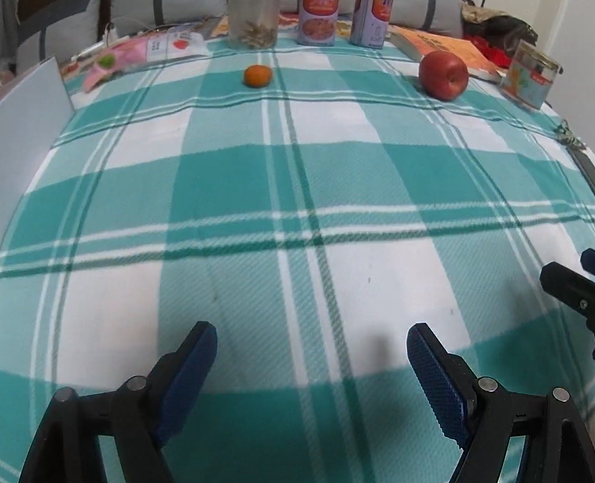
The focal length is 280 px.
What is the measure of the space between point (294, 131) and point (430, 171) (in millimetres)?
120

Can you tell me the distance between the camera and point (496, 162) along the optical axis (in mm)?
233

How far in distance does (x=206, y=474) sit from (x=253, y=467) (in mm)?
23

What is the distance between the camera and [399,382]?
0.121 m

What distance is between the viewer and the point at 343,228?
0.174 meters

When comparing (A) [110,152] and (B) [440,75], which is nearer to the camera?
(A) [110,152]

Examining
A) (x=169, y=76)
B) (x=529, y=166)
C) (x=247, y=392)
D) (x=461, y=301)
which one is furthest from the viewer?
(x=169, y=76)

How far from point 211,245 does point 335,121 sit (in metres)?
0.164

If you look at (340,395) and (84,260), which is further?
(84,260)

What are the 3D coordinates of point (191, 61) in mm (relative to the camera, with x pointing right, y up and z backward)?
(-165, 277, -350)

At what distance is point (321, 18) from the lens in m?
0.346

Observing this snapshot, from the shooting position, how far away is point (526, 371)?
0.118 m

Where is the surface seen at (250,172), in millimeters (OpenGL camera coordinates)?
(-35, 50, -200)

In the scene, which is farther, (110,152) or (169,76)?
(169,76)

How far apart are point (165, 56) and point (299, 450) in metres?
0.495

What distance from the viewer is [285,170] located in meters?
0.203

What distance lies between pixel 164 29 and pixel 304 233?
1197 millimetres

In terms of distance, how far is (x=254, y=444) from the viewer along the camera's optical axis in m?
0.103

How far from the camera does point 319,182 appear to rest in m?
0.197

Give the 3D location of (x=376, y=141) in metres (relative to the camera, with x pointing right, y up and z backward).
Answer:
(0.069, 0.088, -0.231)

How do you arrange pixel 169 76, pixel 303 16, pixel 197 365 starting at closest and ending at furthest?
pixel 197 365 → pixel 169 76 → pixel 303 16

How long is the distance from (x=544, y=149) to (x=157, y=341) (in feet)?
1.594

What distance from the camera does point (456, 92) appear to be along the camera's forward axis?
287mm
